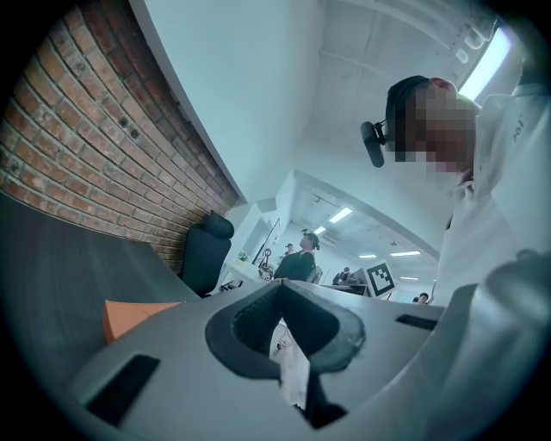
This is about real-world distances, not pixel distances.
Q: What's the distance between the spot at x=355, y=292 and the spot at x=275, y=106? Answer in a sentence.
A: The vector from the spot at x=355, y=292 to the spot at x=275, y=106 has a length of 121.6 centimetres.
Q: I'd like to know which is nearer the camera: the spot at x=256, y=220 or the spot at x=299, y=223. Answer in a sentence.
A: From the camera's viewpoint, the closer of the spot at x=256, y=220 and the spot at x=299, y=223 is the spot at x=256, y=220.
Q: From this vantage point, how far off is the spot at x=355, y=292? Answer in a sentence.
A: Relative to the camera, the spot at x=355, y=292 sits at a depth of 18.3 centimetres.
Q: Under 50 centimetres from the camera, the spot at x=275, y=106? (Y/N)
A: N
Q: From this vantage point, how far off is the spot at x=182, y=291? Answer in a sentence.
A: Along the camera's viewing axis, the spot at x=182, y=291 is 45.4 centimetres out.
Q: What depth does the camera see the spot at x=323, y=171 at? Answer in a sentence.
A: From the viewpoint of this photo, the spot at x=323, y=171 is 153.2 centimetres away.
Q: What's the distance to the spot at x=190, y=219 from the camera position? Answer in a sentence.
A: The estimated depth of the spot at x=190, y=219 from the camera is 85.0 centimetres.
